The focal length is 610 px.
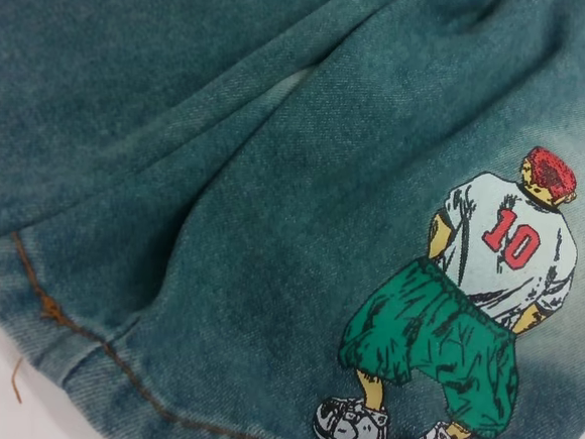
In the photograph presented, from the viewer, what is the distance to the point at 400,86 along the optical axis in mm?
257

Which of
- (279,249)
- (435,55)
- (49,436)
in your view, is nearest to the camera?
(49,436)

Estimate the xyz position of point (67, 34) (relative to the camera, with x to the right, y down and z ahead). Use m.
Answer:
(-0.080, -0.066, 0.221)

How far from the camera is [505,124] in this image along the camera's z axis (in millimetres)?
277

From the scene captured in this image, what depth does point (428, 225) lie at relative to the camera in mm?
243

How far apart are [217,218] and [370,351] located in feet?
0.234

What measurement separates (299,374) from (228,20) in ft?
0.459

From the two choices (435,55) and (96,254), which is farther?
(435,55)

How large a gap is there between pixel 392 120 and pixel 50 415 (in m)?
0.163

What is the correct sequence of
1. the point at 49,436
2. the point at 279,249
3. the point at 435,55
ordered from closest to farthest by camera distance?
the point at 49,436
the point at 279,249
the point at 435,55

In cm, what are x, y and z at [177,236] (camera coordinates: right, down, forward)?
(-3.9, 0.6, 20.7)

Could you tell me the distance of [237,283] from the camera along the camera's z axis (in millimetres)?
208

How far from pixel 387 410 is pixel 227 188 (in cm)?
9.5

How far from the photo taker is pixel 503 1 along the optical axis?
0.300m

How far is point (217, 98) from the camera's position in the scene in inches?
8.89

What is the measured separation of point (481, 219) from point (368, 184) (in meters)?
0.052

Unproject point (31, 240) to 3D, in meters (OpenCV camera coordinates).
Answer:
(-0.078, 0.006, 0.185)

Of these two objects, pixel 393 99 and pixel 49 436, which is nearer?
pixel 49 436

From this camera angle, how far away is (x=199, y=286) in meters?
0.202

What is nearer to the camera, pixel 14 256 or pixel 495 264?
pixel 14 256

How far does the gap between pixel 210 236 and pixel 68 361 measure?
2.34 inches

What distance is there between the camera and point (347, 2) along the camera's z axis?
25.4 centimetres

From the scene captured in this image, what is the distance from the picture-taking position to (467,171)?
0.260 meters
